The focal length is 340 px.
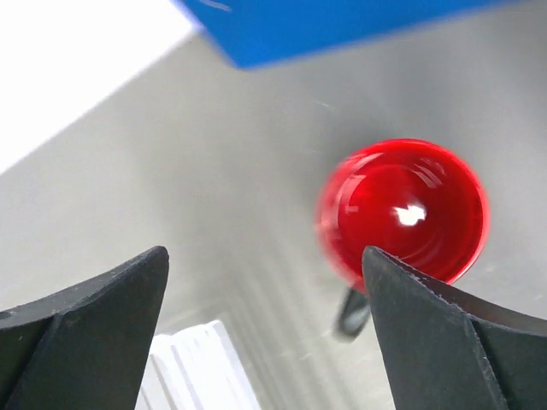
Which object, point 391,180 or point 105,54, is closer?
point 391,180

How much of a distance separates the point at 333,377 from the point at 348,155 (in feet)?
0.747

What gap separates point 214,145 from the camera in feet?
1.217

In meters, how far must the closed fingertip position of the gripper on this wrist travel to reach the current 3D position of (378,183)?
0.154

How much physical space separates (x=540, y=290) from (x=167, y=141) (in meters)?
0.400

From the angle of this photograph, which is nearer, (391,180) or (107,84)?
(391,180)

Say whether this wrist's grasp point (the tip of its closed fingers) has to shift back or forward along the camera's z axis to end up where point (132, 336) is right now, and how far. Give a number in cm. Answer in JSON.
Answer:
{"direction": "back", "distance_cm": 4.0}

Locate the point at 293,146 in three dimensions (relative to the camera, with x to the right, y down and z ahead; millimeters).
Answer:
(21, -64, 349)

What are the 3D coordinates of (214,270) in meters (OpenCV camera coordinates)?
(-0.066, 0.070, 0.372)

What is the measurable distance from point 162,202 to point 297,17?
240 mm

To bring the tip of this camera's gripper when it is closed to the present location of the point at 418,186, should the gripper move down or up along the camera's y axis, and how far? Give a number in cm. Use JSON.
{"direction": "up", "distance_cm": 3.6}

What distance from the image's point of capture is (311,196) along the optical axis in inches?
13.56

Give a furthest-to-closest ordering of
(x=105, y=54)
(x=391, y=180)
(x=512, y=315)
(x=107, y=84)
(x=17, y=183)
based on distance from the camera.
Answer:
(x=17, y=183) → (x=107, y=84) → (x=105, y=54) → (x=391, y=180) → (x=512, y=315)

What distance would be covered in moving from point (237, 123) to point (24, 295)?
0.369m

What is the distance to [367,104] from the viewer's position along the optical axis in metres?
0.330

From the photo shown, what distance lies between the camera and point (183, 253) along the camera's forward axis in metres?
0.382

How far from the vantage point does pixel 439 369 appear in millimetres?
83

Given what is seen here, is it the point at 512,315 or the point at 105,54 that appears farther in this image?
the point at 105,54

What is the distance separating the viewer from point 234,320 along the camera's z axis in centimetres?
36.7

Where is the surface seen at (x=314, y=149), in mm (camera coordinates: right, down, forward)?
(43, -59, 343)

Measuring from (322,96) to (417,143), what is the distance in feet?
0.495

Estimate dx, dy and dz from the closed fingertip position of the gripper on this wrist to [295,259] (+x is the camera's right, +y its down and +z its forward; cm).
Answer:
(2.6, 3.3, 20.0)

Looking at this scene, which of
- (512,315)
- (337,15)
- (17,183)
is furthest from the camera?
(17,183)

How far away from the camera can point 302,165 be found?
1.137 ft

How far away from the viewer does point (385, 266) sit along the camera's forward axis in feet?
0.396

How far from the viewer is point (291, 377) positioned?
1.155 ft
